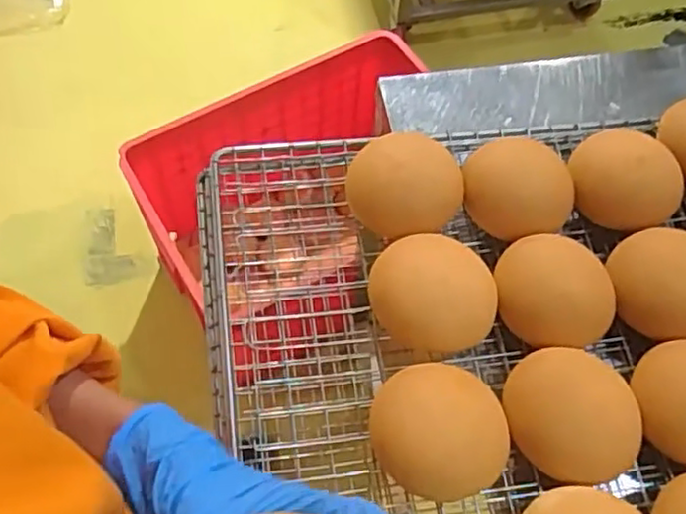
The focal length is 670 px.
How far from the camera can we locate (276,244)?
0.59 metres

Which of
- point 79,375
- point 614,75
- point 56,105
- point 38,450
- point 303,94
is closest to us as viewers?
point 38,450

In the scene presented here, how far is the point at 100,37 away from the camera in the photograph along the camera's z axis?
1.88m

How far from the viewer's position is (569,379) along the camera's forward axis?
1.685 feet

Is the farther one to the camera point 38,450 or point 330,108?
point 330,108

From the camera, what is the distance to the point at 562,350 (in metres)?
0.53

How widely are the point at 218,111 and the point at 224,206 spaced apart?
2.434 ft

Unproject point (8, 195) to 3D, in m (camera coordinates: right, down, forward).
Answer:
(-0.846, -0.157, 1.648)

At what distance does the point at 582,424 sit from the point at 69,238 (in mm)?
1385

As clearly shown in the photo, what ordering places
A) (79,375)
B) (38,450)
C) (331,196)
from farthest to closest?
(331,196), (79,375), (38,450)

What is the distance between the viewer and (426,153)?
0.58 meters

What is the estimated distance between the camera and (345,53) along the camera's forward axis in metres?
1.37

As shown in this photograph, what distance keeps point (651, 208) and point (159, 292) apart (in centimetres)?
119.4

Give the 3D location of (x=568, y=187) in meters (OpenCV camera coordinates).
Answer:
(0.194, -0.060, 0.592)

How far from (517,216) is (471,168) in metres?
0.06

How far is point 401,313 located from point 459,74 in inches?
12.88

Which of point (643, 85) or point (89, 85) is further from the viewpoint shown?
point (89, 85)

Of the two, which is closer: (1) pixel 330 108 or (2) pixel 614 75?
(2) pixel 614 75

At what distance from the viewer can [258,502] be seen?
30.5cm

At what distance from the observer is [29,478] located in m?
0.27

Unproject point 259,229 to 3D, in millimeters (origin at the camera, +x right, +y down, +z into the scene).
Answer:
(-74, -24, 592)

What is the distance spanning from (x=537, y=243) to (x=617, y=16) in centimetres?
167.5

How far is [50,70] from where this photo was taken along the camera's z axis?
181.8 cm
